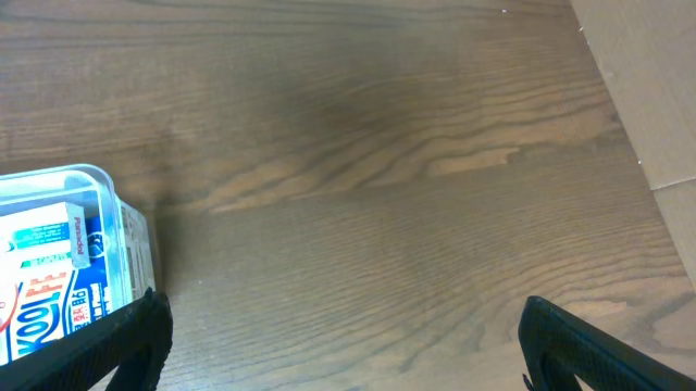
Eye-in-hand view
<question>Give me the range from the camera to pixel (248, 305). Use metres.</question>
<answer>0.321</answer>
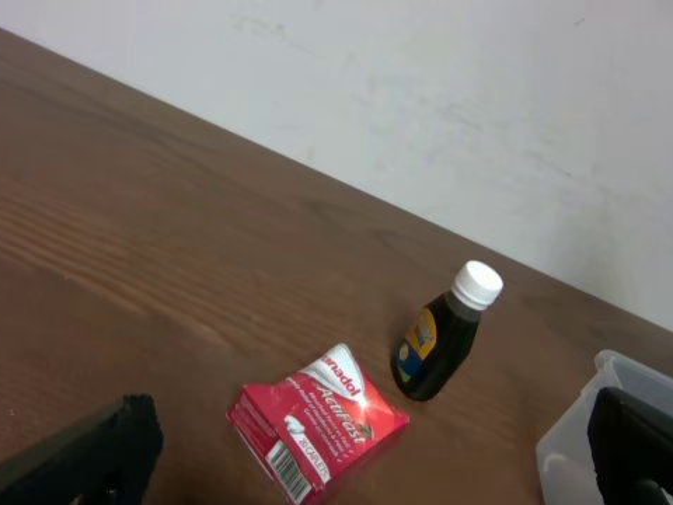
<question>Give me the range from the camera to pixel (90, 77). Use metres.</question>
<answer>0.572</answer>
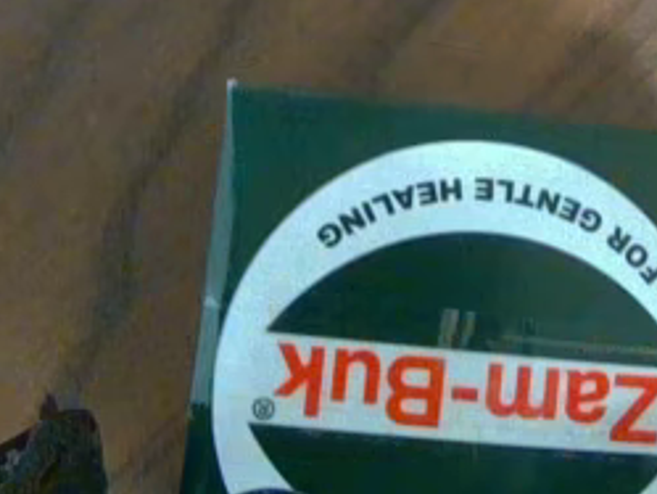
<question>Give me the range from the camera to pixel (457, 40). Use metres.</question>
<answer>0.119</answer>
